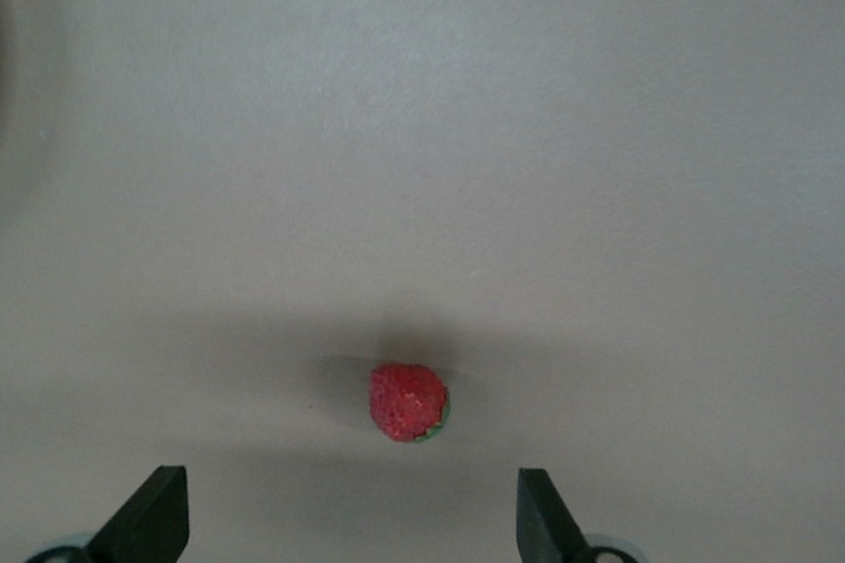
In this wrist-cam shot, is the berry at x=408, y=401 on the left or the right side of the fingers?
It's right for the berry at x=408, y=401.
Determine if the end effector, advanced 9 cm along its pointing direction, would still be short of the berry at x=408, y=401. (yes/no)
no
